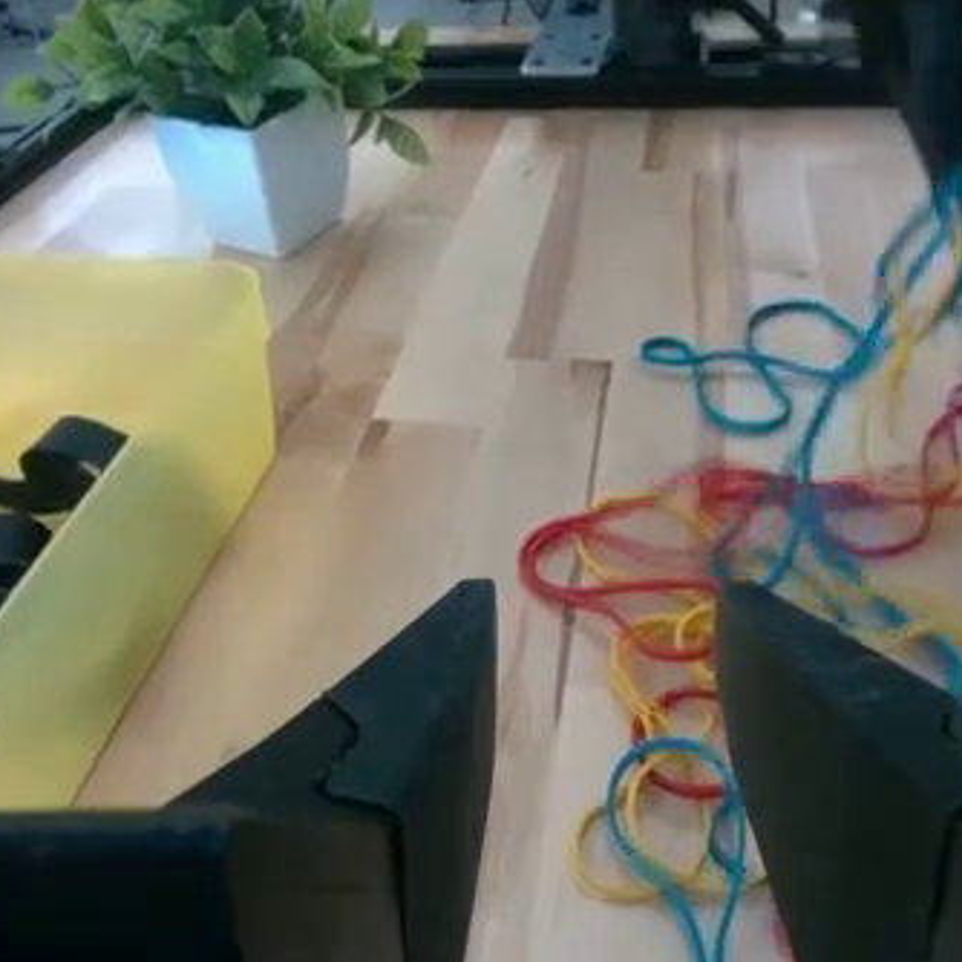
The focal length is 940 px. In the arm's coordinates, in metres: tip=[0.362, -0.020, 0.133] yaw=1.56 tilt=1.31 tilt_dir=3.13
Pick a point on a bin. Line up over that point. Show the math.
Bin: pixel (139, 508)
Where the gripper would land: below the image
Offset right in the image ≈ -0.114 m
Offset up in the image ≈ 0.118 m
Image right, in the arm's axes = (cos(yaw), sin(yaw)) = (cos(1.56), sin(1.56)) = (0.011, 1.000)
Image up, in the arm's axes = (-sin(yaw), cos(yaw)) = (-1.000, 0.011)
Move = offset right · image right + offset up · image up = -0.114 · (0.011, 1.000) + 0.118 · (-1.000, 0.011) = (-0.119, -0.113) m
New position = tip + move = (0.362, -0.020) + (-0.119, -0.113) = (0.243, -0.133) m
Distance to move = √((-0.119)² + (-0.113)²) = 0.164 m
Lined up before moving (within 0.02 m)? 0.164 ≥ 0.02, so no
